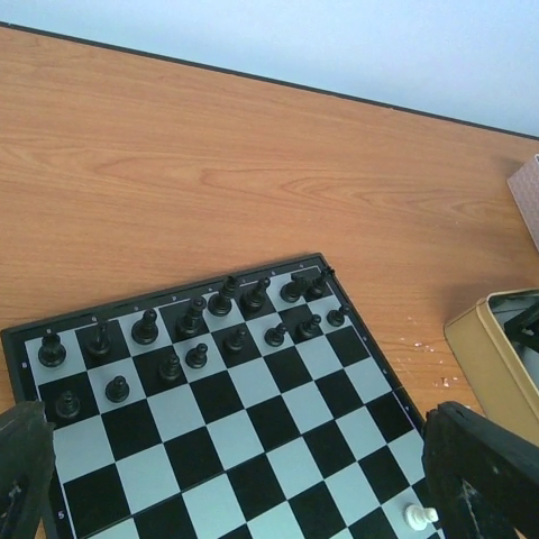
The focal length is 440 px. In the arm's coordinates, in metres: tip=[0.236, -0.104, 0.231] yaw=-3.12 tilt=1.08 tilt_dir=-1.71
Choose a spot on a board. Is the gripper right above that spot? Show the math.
Board: pixel (290, 440)
Going straight down, the gripper lands at: (134, 527)
Offset right in the picture: about 0.100 m
Offset up in the picture: about 0.057 m
Picture right, in the arm's axes = (cos(yaw), sin(yaw)) = (cos(-3.12), sin(-3.12)) = (-1.000, -0.022)
Picture up, in the arm's axes = (-sin(yaw), cos(yaw)) = (0.022, -1.000)
Move = offset right * picture right + offset up * picture up = 0.100 * (-1.000, -0.022) + 0.057 * (0.022, -1.000) = (-0.099, -0.059) m
Goal = tip + move = (0.236, -0.104) + (-0.099, -0.059) = (0.137, -0.163) m
Length of the move = sqrt((-0.099)^2 + (-0.059)^2) = 0.115 m
Lined up (within 0.02 m)? 0.115 >= 0.02, so no
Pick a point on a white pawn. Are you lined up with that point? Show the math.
White pawn: pixel (418, 515)
Going straight down, the gripper lands at: (134, 527)
Offset right in the picture: about 0.191 m
Offset up in the picture: about 0.013 m
Picture right, in the arm's axes = (cos(yaw), sin(yaw)) = (cos(-3.12), sin(-3.12)) = (-1.000, -0.022)
Picture up, in the arm's axes = (-sin(yaw), cos(yaw)) = (0.022, -1.000)
Move = offset right * picture right + offset up * picture up = 0.191 * (-1.000, -0.022) + 0.013 * (0.022, -1.000) = (-0.191, -0.017) m
Goal = tip + move = (0.236, -0.104) + (-0.191, -0.017) = (0.045, -0.121) m
Length of the move = sqrt((-0.191)^2 + (-0.017)^2) = 0.192 m
Lined up (within 0.02 m)? 0.192 >= 0.02, so no
